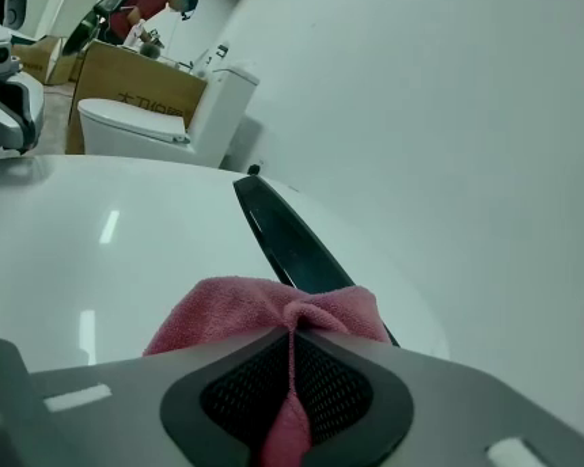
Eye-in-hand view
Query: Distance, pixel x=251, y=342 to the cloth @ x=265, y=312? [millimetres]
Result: Approx. 26 mm
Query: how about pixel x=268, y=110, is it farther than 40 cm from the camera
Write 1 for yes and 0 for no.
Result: 1
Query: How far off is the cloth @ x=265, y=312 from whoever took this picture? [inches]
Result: Approx. 4.5 in
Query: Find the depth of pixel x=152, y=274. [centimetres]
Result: Approx. 12.2 cm
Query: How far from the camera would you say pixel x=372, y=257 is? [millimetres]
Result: Approx. 272 mm
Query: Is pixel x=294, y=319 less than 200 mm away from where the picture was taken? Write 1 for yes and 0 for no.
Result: 1
